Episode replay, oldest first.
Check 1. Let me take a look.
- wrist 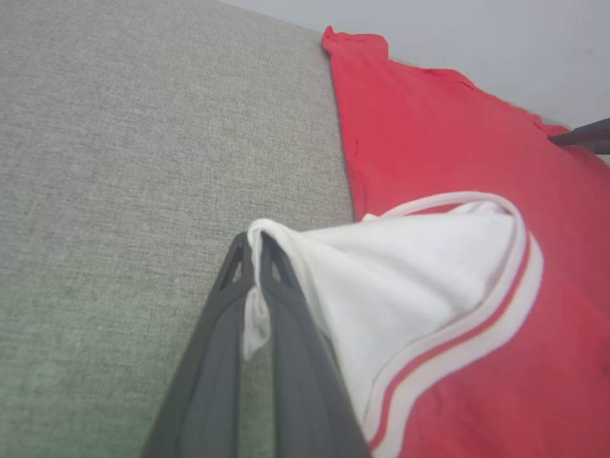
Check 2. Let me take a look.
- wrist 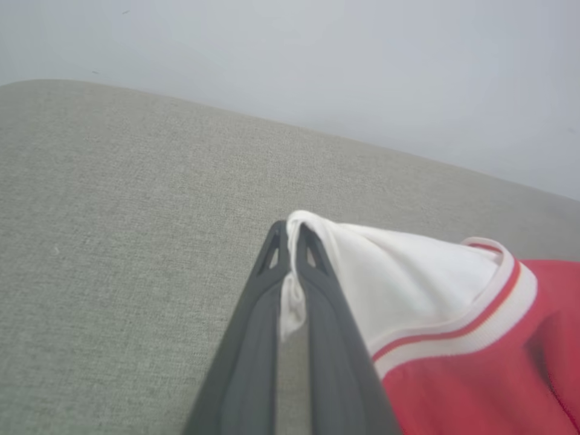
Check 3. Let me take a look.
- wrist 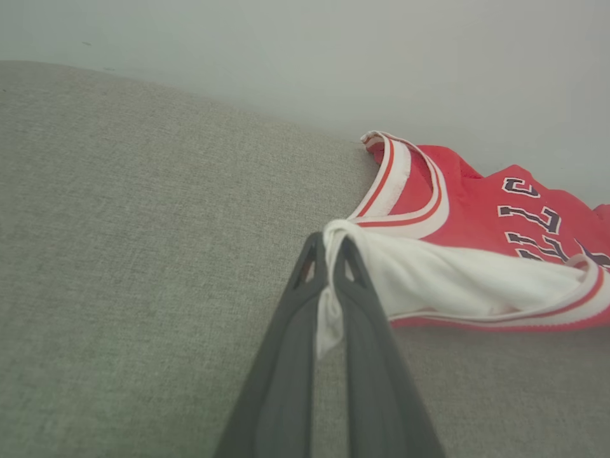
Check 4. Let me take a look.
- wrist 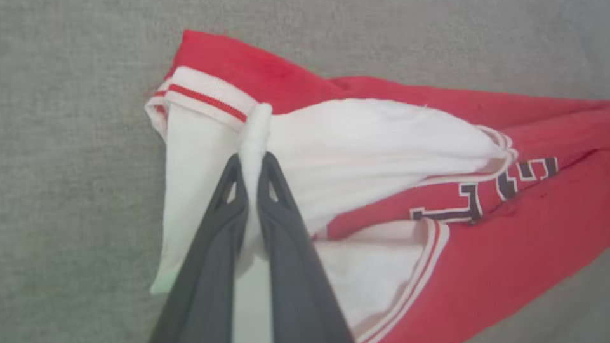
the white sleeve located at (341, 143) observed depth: 6.4 inches
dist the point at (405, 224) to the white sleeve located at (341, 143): 2.5 inches
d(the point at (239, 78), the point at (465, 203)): 6.6 inches
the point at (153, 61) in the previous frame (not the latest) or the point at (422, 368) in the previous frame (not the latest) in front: the point at (422, 368) in the previous frame (not the latest)
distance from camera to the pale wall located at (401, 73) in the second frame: 19.5 inches
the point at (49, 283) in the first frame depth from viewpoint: 3.9 inches
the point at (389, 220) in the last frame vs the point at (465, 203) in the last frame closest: the point at (389, 220) in the last frame
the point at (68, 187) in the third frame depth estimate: 8.1 inches
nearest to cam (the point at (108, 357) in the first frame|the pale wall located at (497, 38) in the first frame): the point at (108, 357) in the first frame
